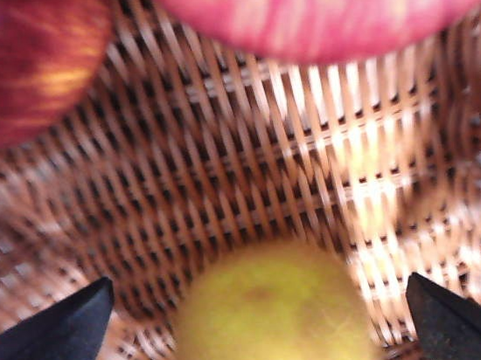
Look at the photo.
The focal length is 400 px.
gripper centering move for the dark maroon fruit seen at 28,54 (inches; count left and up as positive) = 1.6, 2.7
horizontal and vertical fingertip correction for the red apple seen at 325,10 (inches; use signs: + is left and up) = -0.3, 2.9
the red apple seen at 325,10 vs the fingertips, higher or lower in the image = higher
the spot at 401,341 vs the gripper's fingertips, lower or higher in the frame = lower
